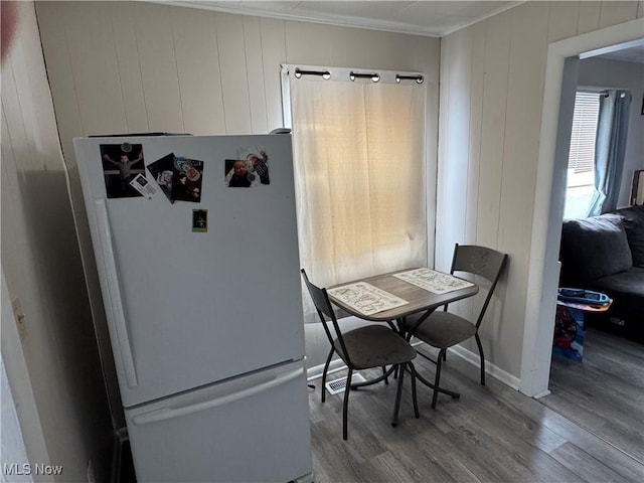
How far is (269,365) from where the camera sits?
1608 millimetres

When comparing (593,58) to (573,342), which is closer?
(573,342)

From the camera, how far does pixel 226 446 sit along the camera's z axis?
5.13ft

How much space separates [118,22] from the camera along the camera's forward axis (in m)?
1.81

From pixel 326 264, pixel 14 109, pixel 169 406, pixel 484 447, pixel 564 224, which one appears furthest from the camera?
pixel 564 224

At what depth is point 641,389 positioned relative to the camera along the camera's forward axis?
2.41 metres

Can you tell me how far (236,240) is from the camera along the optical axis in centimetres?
144

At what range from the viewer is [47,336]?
118 cm

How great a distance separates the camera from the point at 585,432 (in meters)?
2.07

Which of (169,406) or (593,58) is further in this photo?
(593,58)

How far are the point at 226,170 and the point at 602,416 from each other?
2.49 metres

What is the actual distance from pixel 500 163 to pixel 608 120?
7.09 ft

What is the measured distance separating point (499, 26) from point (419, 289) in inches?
65.9

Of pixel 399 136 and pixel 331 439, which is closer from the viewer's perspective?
pixel 331 439

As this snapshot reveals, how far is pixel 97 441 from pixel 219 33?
2.11 metres

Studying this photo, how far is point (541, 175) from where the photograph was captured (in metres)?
2.16

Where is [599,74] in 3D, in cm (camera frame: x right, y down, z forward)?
(261, -157, 354)

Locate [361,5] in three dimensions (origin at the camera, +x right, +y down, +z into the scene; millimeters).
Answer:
(225, -1337, 2131)

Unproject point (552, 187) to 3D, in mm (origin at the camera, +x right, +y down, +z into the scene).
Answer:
(1309, -305, 2131)

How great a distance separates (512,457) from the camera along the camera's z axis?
1.93 m

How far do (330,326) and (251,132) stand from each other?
144cm

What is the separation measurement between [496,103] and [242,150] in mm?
1792

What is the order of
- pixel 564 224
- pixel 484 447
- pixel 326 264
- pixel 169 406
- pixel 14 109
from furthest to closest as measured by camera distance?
pixel 564 224 → pixel 326 264 → pixel 484 447 → pixel 169 406 → pixel 14 109
